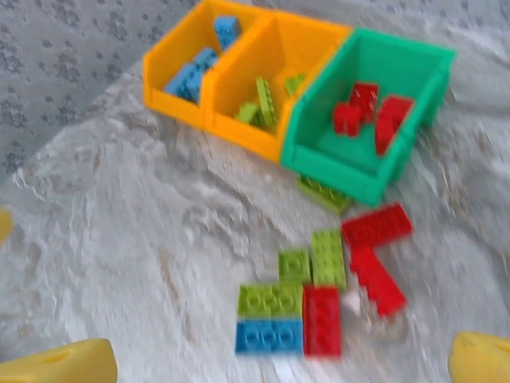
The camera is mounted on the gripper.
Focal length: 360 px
Input: Turning the photo 90 degrees so its left edge becomes the bottom, would the lime green brick at pixel 329,199 be above or below the gripper?
Output: above
Input: To bring the red lego at pixel 322,309 within the gripper's grasp, should the gripper travel toward the camera image's left side?
Output: no
